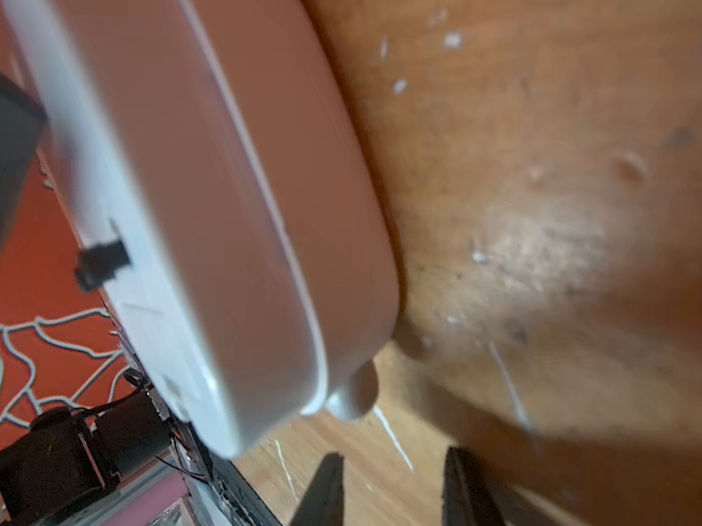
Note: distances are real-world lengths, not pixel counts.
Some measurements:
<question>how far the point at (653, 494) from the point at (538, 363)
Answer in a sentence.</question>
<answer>From the point at (653, 494) to the point at (538, 363) it is 23 mm.</answer>
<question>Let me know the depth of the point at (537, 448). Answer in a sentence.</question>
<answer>The image puts the point at (537, 448) at a depth of 77 mm.</answer>
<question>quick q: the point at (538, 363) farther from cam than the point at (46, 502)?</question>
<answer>no</answer>
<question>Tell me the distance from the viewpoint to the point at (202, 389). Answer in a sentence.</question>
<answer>From the viewpoint of this photo, the point at (202, 389) is 80 mm away.</answer>
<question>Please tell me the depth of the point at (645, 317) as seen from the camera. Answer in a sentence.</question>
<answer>The point at (645, 317) sits 52 mm from the camera.</answer>
